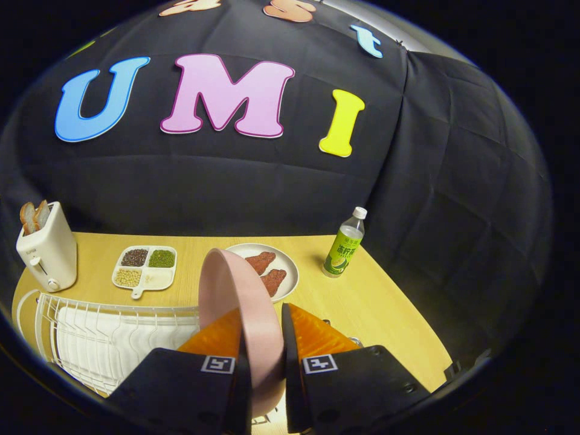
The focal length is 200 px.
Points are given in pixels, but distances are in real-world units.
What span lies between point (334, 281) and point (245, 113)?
1.790 feet

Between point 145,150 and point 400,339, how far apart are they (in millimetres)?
820

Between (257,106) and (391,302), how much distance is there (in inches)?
27.19

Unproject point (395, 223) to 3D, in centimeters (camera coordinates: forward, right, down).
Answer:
(82.5, 49.0, 2.5)

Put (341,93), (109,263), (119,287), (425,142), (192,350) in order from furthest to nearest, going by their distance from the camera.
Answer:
(425,142)
(341,93)
(109,263)
(119,287)
(192,350)

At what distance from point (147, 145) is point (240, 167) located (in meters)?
0.274

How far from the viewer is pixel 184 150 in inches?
16.99

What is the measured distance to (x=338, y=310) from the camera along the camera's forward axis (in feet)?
1.244

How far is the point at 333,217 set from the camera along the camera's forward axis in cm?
81.1

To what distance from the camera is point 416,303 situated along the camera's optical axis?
719mm

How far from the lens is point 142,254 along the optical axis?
1.208 ft

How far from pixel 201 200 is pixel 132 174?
0.226 m

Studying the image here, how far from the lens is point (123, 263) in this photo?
0.322 meters

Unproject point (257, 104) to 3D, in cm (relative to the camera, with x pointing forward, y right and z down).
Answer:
(44.4, -7.7, -35.1)

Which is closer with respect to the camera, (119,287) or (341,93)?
(119,287)

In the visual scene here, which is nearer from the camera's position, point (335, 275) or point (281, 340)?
point (281, 340)

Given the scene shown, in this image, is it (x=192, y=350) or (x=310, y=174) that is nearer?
(x=192, y=350)

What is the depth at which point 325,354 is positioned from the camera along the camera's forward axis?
0.070 m

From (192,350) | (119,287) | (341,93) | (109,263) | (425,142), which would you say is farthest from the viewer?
(425,142)

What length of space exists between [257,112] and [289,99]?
0.110 metres

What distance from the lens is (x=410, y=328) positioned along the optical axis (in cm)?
34.7

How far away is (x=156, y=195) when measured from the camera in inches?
17.99

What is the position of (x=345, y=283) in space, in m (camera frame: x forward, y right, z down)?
(0.467, 0.147, 0.189)
